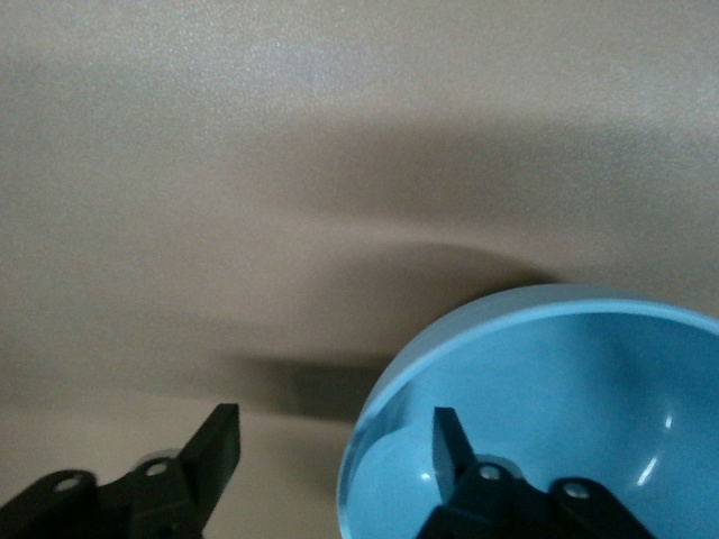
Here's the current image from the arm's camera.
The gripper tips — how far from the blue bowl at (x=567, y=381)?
about 9.2 centimeters

